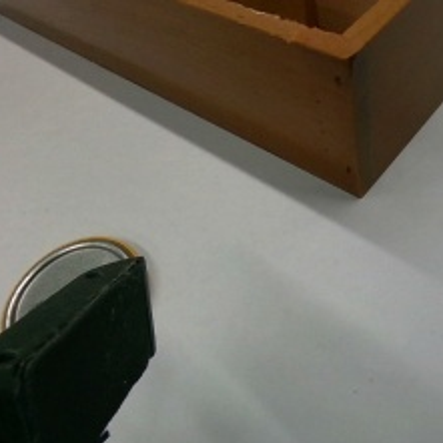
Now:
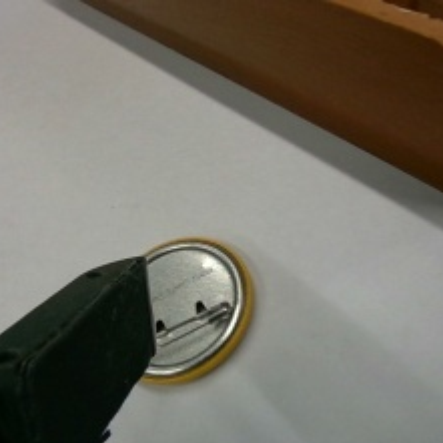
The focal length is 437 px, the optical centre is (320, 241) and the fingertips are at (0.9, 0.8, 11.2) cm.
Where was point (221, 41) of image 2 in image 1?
[127, 50]
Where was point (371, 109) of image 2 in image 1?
[255, 107]
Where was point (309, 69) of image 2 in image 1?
[199, 72]
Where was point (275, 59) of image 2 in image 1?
[171, 65]
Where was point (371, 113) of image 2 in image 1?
[255, 111]
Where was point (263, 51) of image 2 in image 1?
[160, 58]
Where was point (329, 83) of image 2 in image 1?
[217, 84]
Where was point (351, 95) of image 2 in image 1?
[236, 95]
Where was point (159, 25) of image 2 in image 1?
[76, 38]
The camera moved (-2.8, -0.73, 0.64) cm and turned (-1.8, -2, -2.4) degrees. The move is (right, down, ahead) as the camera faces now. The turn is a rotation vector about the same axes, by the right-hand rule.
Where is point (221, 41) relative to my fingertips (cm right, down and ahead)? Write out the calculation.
Match in image 1: (127, 50)
Lens distortion: small
Corrected for the turn = (127, 50) rotated by (1.8, 2, 2.4) degrees = (151, 29)
Disparity in x = 151 − 221 = -70 px
Pixels from centre = 151 − 320 = -169 px
Depth = (focal length × move right − pixels from centre × move ahead) / disparity = (437 × (-2.8) − (-169) × 0.64) / (-70) = (-1223.6 − (-108.16)) / (-70) = -1115.44 / (-70) = 15.9 cm
Right of the camera = (x − centre x) × depth / focal length = (221 − 320) × 15.9 / 437 = -3.6 cm
Down from the camera = (y − centre y) × depth / focal length = (41 − 241) × 15.9 / 437 = -7.3 cm
From the fingertips = (right, down, depth) − fingertips = (-3.6, -7.3, 15.9) − (0.9, 0.8, 11.2) = (-4.5, -8.1, 4.7) cm
Would the fingertips close on that exact spot? no
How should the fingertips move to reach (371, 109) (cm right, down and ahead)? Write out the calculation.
Match in image 1: (255, 107)
Lens distortion: small
Corrected for the turn = (255, 107) rotated by (1.8, 2, 2.4) degrees = (276, 90)
Disparity in x = 276 − 371 = -95 px
Pixels from centre = 276 − 320 = -44 px
Depth = (focal length × move right − pixels from centre × move ahead) / disparity = (437 × (-2.8) − (-44) × 0.64) / (-95) = (-1223.6 − (-28.16)) / (-95) = -1195.44 / (-95) = 12.6 cm
Right of the camera = (x − centre x) × depth / focal length = (371 − 320) × 12.6 / 437 = 1.5 cm
Down from the camera = (y − centre y) × depth / focal length = (109 − 241) × 12.6 / 437 = -3.8 cm
From the fingertips = (right, down, depth) − fingertips = (1.5, -3.8, 12.6) − (0.9, 0.8, 11.2) = (0.6, -4.6, 1.4) cm
Would the fingertips close on that exact spot? no
